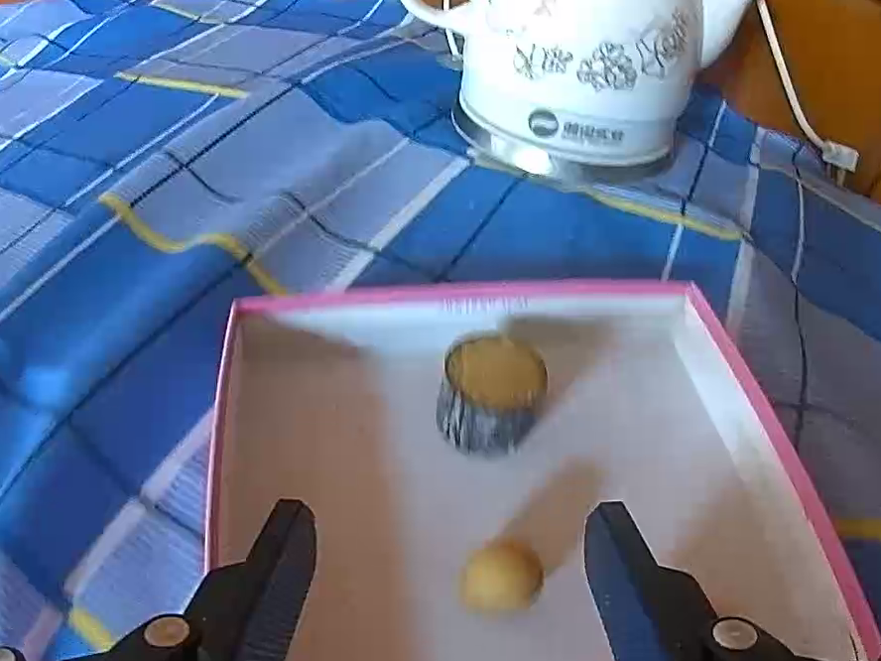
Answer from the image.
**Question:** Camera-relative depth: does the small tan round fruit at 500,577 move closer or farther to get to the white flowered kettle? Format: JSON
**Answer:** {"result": "farther"}

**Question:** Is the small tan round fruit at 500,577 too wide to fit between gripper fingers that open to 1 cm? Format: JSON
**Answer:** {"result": true}

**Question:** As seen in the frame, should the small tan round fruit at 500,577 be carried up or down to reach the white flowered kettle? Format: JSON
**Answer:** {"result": "up"}

